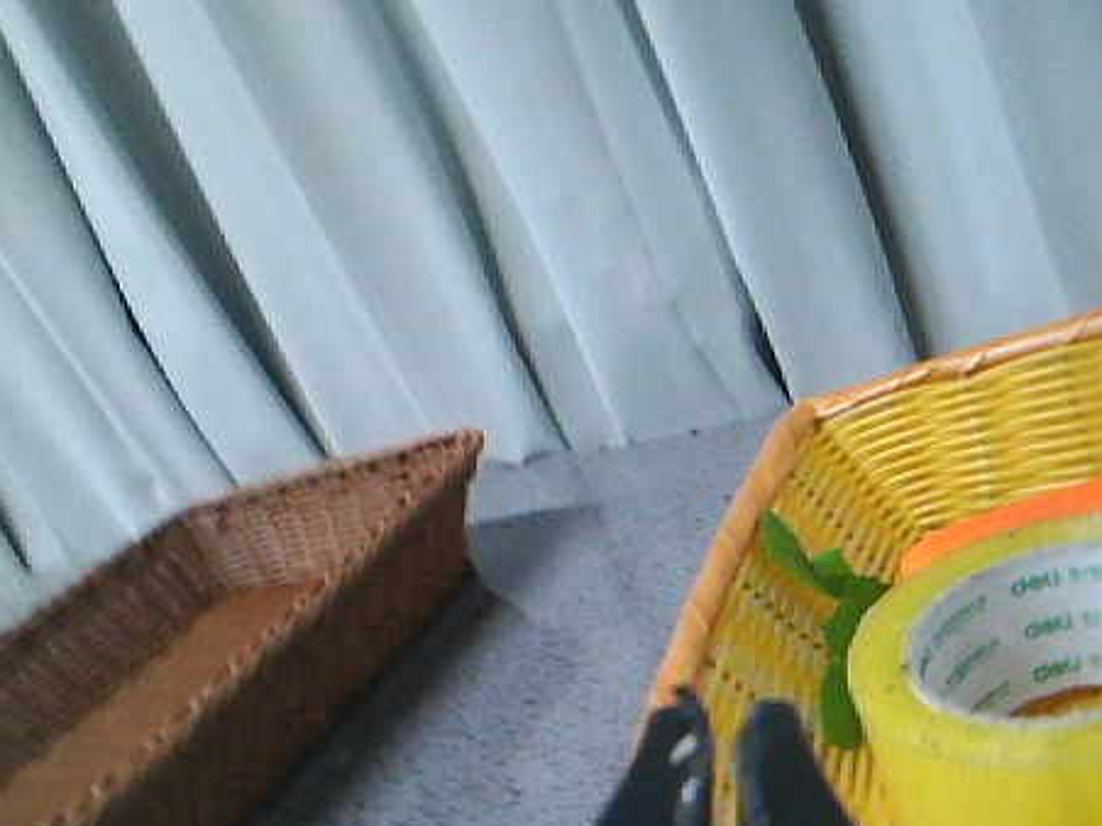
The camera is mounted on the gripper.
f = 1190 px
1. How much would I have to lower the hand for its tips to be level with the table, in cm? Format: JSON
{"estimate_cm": 16.1}
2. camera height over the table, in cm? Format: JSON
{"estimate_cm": 23.0}
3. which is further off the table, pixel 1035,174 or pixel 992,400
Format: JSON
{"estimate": "pixel 1035,174"}
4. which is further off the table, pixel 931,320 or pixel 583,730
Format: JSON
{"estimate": "pixel 931,320"}
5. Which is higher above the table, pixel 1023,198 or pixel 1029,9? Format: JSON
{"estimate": "pixel 1029,9"}
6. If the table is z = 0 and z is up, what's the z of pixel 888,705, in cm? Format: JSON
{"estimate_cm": 5.6}
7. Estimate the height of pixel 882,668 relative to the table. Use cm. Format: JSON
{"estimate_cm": 5.6}
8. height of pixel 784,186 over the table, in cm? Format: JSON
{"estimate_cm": 12.4}
